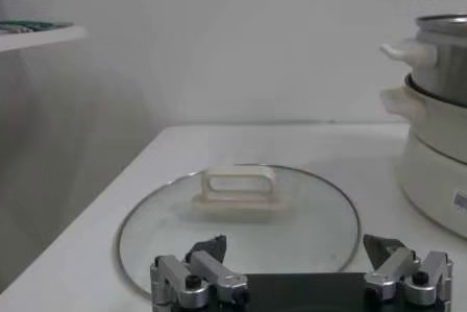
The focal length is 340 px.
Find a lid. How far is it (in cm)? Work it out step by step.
Position in the image: (286, 216)
Edge pixels: (117, 239), (355, 209)
Size in pixels = √((355 − 117)² + (239 − 209)²) = 240 px
Real size ≈ 28.5 cm
Depth = focal length × real size / size in pixels = 340 × 28.5 / 240 = 40.4 cm
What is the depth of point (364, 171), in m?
0.53
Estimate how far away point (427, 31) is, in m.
0.35
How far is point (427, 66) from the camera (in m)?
0.35
